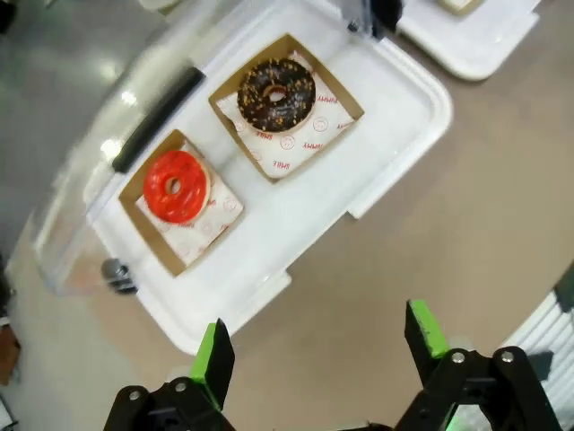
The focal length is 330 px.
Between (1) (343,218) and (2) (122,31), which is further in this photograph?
(2) (122,31)

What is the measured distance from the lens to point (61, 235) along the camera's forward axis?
10.05 inches

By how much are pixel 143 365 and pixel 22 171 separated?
2.013 m

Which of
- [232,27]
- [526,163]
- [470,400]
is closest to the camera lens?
[470,400]

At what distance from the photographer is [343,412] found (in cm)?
37.2

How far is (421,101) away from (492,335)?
0.299 meters

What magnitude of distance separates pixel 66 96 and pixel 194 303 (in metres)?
1.834

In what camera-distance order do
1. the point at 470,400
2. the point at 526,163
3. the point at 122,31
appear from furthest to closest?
the point at 122,31 → the point at 526,163 → the point at 470,400

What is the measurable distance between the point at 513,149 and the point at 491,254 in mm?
132

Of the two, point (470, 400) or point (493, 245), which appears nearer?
point (470, 400)

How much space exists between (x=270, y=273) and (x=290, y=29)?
30.8cm

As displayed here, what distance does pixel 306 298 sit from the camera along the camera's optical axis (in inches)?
14.98

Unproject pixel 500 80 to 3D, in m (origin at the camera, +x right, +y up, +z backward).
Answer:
(0.273, 0.178, -0.325)

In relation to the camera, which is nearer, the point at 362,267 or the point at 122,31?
the point at 362,267

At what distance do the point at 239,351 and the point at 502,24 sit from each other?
1.869ft

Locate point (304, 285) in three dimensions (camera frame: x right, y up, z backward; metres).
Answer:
(0.022, -0.078, -0.381)

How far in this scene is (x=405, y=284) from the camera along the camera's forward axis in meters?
0.356

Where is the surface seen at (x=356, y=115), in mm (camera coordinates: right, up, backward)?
(77, 115, -341)

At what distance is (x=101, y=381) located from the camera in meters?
0.602

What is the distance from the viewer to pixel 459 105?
33.8 centimetres

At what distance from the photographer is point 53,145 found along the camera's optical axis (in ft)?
5.100

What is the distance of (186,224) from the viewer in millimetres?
397

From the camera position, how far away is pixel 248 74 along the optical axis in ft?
1.145
